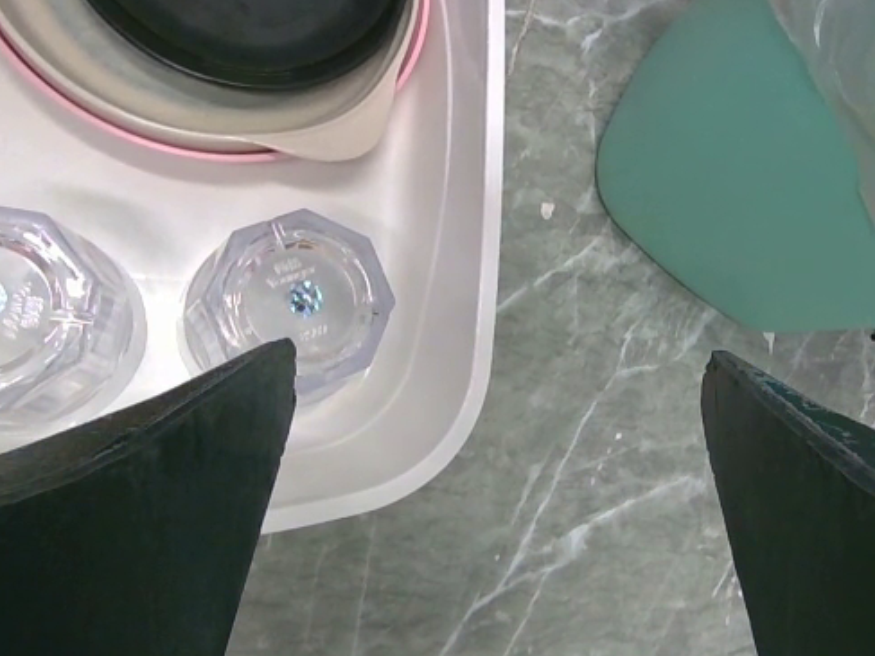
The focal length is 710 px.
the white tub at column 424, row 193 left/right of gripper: left
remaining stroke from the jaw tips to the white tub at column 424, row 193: 6.7 in
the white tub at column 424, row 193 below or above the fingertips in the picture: above
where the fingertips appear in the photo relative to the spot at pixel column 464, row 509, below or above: above
